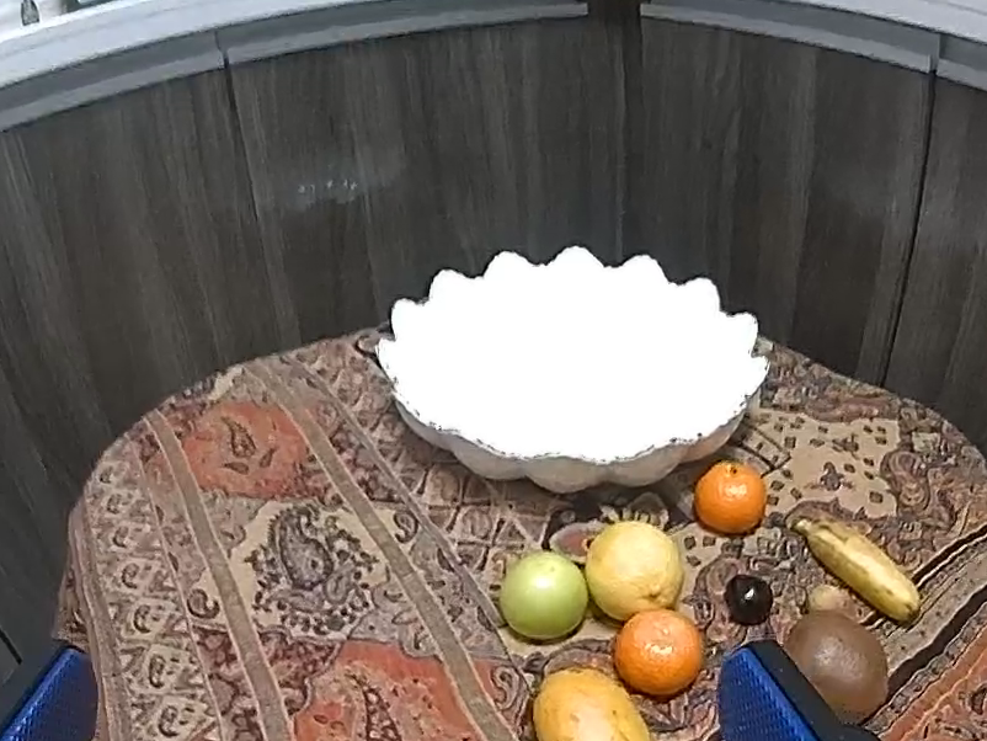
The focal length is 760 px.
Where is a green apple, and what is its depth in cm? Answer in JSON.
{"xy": [542, 602], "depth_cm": 38.9}
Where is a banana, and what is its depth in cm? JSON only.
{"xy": [843, 552], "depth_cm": 39.8}
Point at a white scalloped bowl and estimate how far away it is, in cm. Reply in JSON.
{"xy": [501, 368], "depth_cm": 61.5}
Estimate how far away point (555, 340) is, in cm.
63.2
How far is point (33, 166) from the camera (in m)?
0.550
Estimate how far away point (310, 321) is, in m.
0.755
